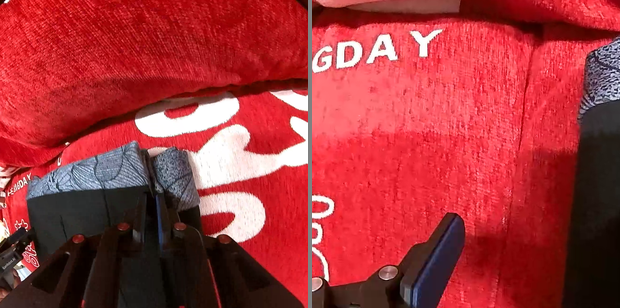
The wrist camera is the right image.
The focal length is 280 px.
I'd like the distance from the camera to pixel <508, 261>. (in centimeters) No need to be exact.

18 centimeters

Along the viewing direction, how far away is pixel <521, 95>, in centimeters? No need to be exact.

21 centimeters

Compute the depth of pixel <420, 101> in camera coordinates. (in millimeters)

214 millimeters

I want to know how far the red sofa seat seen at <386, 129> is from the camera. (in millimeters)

212 millimeters

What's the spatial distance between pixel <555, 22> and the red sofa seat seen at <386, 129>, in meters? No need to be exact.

0.16 meters

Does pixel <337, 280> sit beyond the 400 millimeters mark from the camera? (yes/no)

No

